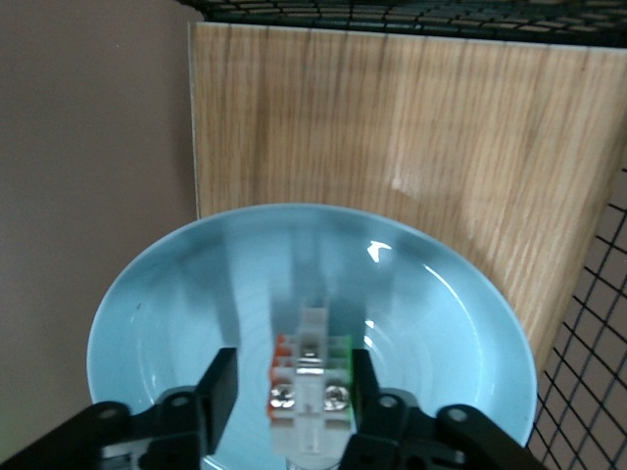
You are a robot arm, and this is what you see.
1. how far apart the spot at (x=331, y=340) and the spot at (x=497, y=421)
Report lengths in centimetres.
8.2 cm
2. How far is the spot at (x=497, y=421) from me, looking through this camera in centimetres?
16.0 cm
3. the depth at the spot at (x=559, y=180) in centimetres?
13.6 cm
4. Estimate how far from the lens the spot at (x=331, y=340) is. Report lengths in centimetres.
14.6 cm
